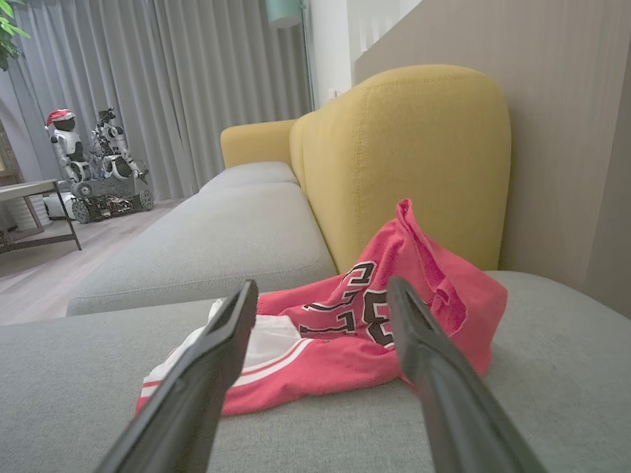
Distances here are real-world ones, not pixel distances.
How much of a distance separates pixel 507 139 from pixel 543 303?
1.013 feet

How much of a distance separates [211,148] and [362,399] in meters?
3.76

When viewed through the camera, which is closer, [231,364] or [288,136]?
[231,364]

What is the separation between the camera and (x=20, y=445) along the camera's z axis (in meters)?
0.24

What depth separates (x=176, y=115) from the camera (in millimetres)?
3520

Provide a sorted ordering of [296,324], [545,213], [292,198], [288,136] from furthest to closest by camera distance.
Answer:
[288,136] > [292,198] > [545,213] > [296,324]

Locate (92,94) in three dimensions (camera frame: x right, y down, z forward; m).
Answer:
(-2.265, -1.444, 3.358)

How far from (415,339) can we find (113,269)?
30.18 inches

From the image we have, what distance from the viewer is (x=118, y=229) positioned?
2.58m

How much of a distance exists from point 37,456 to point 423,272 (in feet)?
1.11

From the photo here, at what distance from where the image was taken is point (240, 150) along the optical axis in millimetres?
2900

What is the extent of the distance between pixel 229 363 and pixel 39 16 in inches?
180.06

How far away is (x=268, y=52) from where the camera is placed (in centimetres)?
346.7

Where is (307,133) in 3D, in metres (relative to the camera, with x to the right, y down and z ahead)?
(-0.029, -0.397, 1.294)

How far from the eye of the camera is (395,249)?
295mm

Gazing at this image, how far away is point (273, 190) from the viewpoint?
1.39m

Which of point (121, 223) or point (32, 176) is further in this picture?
point (32, 176)

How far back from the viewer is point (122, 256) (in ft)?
2.45

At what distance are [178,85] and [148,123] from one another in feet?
1.67

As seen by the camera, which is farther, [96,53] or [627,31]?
[96,53]

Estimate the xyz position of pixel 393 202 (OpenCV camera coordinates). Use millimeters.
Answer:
(135, -58, 569)

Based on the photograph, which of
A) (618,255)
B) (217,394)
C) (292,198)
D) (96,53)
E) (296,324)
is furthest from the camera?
(96,53)

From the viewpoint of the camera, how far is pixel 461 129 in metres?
0.55
